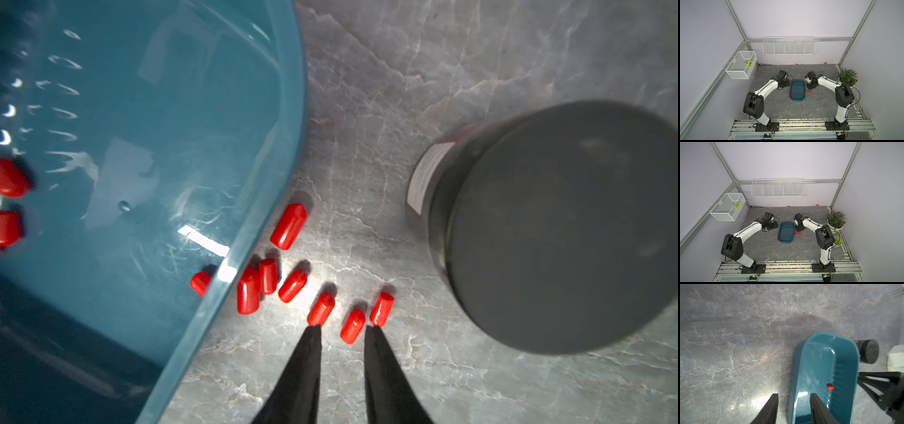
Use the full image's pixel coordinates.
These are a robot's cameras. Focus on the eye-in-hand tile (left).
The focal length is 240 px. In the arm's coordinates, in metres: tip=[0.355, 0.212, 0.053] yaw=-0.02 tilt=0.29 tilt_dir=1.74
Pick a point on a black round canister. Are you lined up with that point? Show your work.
Black round canister: at (562, 227)
Where the gripper would land: (346, 287)
Error right in the picture ≈ 0.060 m
Error up in the picture ≈ 0.050 m
Picture right, in the arm's axes = (cos(yaw), sin(yaw)) = (cos(-0.02), sin(-0.02)) = (1.000, -0.020)
Picture up, in the arm's axes = (-sin(yaw), cos(yaw)) = (0.020, 1.000)
Move = error right × picture right + error up × picture up = 0.060 × (1.000, -0.020) + 0.050 × (0.020, 1.000) = (0.061, 0.049) m
Goal = tip + move = (0.355, 0.212) + (0.061, 0.049) = (0.416, 0.261) m
Distance to move = √(0.061² + 0.049²) = 0.078 m
Lined up (within 0.02 m)? 0.078 ≥ 0.02, so no
